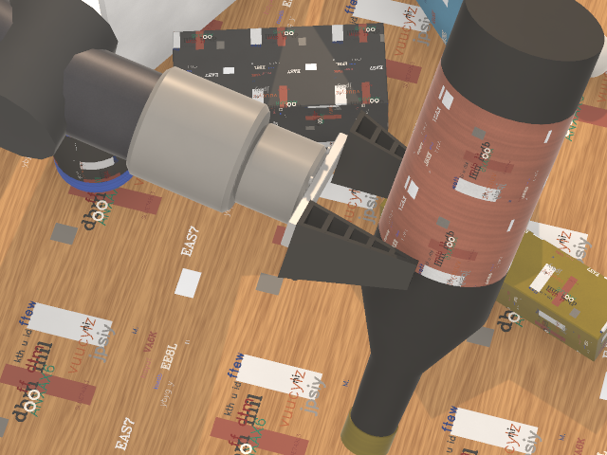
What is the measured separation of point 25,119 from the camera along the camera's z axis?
1.351m

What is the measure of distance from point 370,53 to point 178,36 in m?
0.136

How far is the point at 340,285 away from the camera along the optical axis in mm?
1741

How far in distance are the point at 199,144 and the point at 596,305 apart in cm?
44.0

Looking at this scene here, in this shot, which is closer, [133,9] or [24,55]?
[24,55]

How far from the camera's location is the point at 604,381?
1703 mm

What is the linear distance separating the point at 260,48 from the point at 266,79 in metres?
0.025

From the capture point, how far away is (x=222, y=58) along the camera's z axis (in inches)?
68.63

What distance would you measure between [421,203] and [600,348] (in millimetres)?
424

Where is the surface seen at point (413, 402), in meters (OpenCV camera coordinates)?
(0.076, 0.120, 1.700)

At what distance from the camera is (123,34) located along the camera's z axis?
5.749 feet

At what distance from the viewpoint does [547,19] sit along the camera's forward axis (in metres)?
1.281

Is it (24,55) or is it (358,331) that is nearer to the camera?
(24,55)

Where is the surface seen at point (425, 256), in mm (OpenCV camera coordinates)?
(65, 15, 1326)

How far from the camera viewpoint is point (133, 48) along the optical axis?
177.8 centimetres

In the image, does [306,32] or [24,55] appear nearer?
[24,55]

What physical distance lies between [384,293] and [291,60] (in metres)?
0.421

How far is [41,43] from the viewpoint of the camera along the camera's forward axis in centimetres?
135.3

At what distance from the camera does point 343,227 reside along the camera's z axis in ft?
4.353

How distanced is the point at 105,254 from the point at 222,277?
85 mm

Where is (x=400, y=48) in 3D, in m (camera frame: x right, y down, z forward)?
(0.072, -0.132, 1.827)
